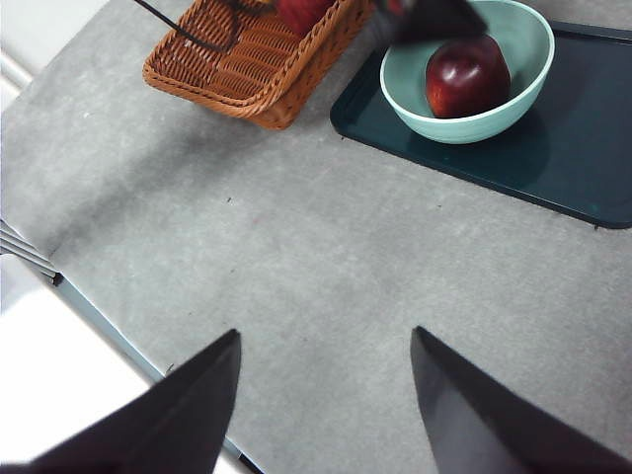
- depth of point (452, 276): 31.2 centimetres
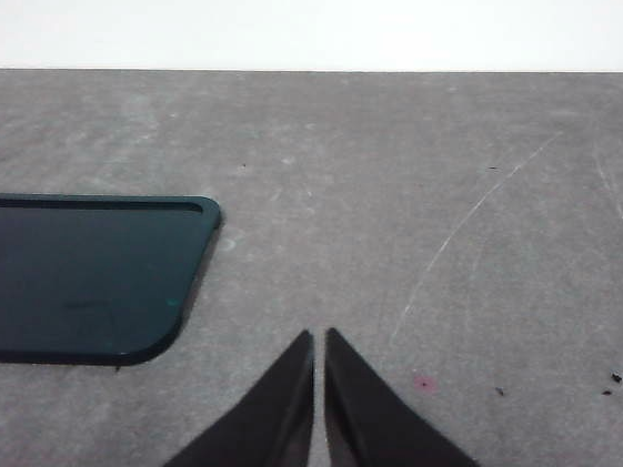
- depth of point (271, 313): 29.7 centimetres
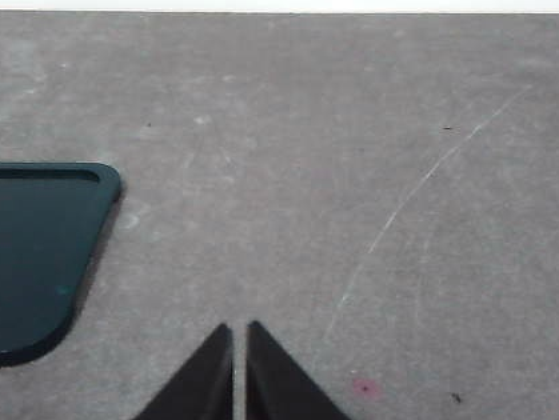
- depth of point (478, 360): 27.3 centimetres
